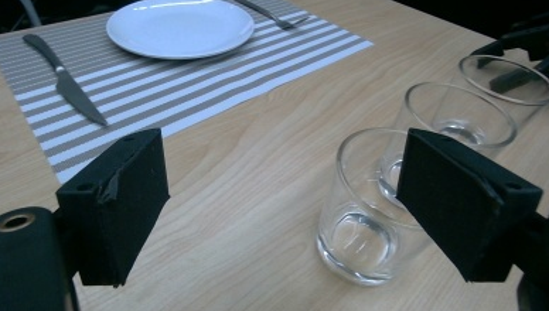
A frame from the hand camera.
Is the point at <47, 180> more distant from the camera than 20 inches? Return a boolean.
False
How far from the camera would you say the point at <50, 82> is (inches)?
Looks like 13.4 inches.
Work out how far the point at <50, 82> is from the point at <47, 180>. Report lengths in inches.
It comes to 6.0 inches.
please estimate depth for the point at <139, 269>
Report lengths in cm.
I'd estimate 20.8 centimeters.
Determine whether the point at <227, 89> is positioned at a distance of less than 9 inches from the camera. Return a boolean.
False
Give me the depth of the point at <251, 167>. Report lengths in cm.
About 28.2 centimeters.
